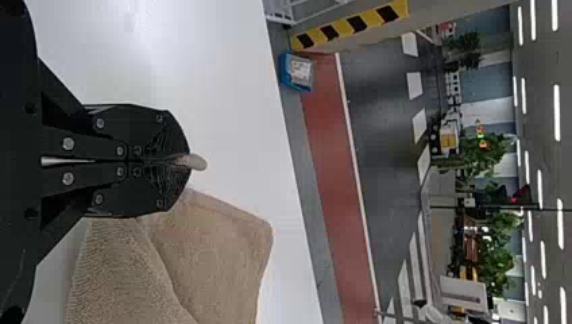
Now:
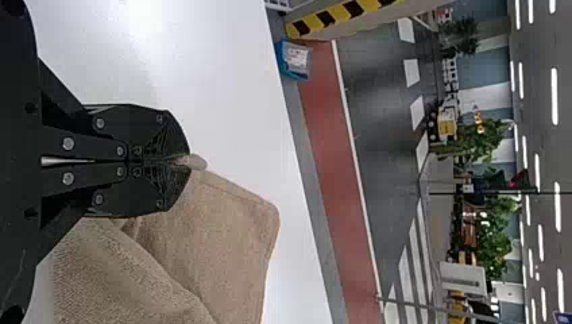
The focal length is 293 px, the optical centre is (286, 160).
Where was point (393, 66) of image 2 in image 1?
[395, 79]
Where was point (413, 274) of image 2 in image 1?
[413, 288]
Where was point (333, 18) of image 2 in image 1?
[337, 32]
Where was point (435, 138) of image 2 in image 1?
[436, 151]
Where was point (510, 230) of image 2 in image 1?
[512, 245]
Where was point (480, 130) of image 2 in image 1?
[483, 144]
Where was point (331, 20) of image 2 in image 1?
[335, 34]
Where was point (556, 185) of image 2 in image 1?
[559, 202]
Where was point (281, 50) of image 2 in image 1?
[284, 62]
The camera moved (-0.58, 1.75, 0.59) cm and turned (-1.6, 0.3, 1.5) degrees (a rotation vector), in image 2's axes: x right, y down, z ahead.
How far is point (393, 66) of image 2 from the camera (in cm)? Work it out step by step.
Same point in image 1: (395, 79)
Lens distortion: small
With the camera's turn undone = (395, 79) rotated by (1.6, -0.3, -1.5) degrees = (392, 67)
Shift in x = 392 - 393 = -1 px, too small to triangulate
Depth by eye ≈ 498.9 cm
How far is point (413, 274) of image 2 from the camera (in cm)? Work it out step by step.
Same point in image 1: (413, 288)
Lens distortion: small
With the camera's turn undone = (413, 288) rotated by (1.6, -0.3, -1.5) degrees = (413, 275)
Shift in y = 275 - 274 = 1 px, too small to triangulate
Depth by eye ≈ 492.2 cm
